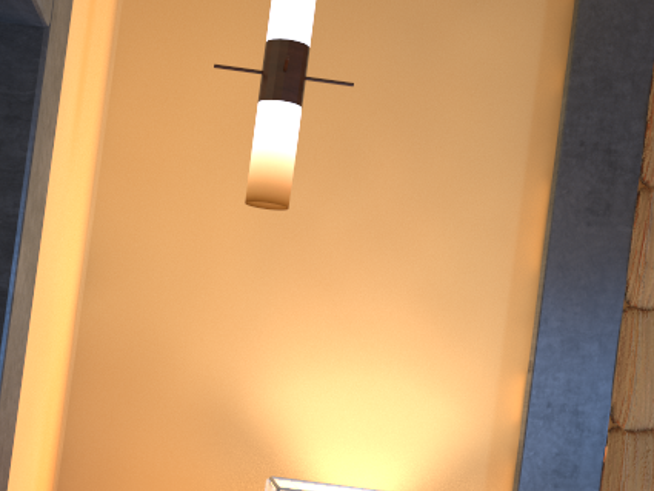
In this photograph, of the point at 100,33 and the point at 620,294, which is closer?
the point at 100,33

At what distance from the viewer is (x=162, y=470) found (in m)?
3.24

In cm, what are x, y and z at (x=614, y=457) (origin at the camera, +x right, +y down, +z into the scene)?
(68, 51, 326)

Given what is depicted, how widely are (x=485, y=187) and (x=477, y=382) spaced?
48cm

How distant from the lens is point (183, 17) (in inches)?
133

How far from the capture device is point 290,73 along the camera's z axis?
2.66m

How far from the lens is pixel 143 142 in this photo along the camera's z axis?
10.9 feet

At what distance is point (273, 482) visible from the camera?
114 inches

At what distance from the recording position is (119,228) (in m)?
3.30

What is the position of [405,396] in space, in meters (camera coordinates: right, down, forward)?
(0.19, 0.37, 3.31)

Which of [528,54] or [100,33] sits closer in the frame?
[100,33]

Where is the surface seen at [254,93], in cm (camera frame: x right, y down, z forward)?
(-18, -37, 337)

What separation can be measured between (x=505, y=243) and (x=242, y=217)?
2.11 ft

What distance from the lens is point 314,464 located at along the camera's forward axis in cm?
327

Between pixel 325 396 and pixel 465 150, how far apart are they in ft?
2.27

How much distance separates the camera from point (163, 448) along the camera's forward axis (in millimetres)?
3249

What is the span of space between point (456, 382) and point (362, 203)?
49 centimetres

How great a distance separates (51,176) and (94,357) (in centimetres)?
82

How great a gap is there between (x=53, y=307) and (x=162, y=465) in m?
0.63

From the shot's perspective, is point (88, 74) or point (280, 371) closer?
point (88, 74)

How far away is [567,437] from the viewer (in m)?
3.28
